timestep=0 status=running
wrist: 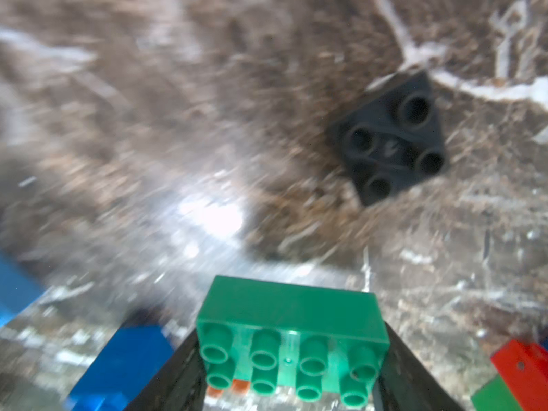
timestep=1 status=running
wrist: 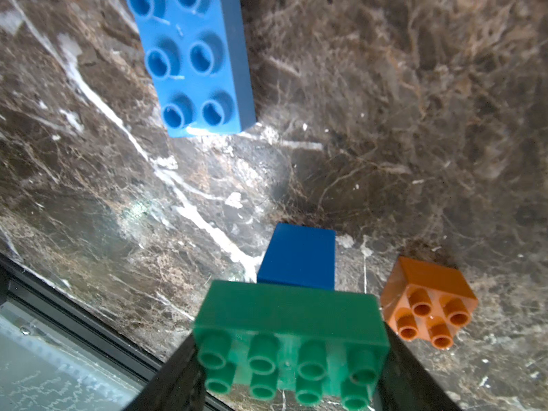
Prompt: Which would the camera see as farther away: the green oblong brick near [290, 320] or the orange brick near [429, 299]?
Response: The orange brick

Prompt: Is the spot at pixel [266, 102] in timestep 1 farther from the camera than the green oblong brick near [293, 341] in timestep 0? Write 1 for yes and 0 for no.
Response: 1

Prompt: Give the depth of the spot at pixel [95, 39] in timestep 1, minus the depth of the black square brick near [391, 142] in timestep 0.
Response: 3.7 centimetres

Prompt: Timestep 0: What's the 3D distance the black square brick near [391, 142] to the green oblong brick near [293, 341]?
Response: Approx. 6.9 centimetres

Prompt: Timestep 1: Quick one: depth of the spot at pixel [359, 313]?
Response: Approx. 7.9 centimetres

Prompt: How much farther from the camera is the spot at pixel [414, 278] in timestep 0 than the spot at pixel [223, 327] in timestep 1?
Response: 3.7 centimetres

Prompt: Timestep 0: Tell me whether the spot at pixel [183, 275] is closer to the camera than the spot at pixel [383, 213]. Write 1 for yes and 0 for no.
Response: 0

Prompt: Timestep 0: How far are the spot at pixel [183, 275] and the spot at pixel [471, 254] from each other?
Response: Approx. 15.0 centimetres

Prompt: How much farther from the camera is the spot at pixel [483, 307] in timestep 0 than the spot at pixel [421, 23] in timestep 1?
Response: 4.1 centimetres

